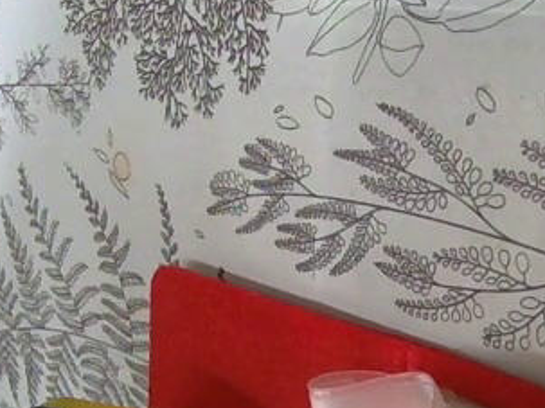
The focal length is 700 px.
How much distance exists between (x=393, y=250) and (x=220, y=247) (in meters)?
0.049

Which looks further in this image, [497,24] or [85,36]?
[85,36]

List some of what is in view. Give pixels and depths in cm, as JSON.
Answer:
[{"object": "holder", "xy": [222, 344], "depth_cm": 16.1}]

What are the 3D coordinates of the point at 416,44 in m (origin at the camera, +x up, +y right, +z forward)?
(0.027, 0.024, 0.116)

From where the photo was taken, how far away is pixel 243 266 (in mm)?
156

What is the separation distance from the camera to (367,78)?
0.124 m

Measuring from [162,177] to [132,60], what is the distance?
2.9 cm

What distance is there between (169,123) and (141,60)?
0.018 meters

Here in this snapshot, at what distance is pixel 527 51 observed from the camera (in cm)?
10.1

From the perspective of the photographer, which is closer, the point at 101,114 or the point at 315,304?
the point at 315,304

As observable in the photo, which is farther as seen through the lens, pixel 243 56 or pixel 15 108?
pixel 15 108

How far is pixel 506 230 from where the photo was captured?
0.107 m

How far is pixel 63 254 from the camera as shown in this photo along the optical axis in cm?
21.5

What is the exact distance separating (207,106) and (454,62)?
6.4 centimetres

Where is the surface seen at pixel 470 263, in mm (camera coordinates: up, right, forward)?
(-10, 33, 113)

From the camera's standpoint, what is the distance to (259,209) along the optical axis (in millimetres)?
149

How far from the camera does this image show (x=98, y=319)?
206mm

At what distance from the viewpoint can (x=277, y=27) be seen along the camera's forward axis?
13.9cm
